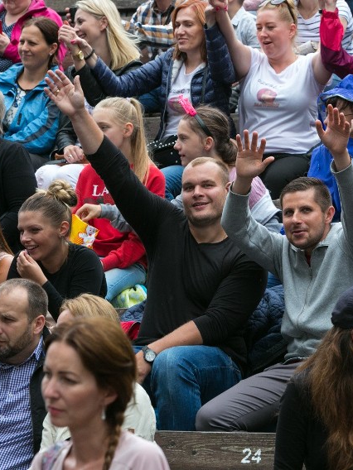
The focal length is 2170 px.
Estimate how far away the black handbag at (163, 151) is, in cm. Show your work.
Endpoints: (160, 138), (166, 167)
Real span ≈ 18.6 cm
Span in the image = √((166 − 160)² + (167 − 138)²) = 30 px
Depth = focal length × real span / span in the image = 2170 × 18.6 / 30 = 1345.4 cm
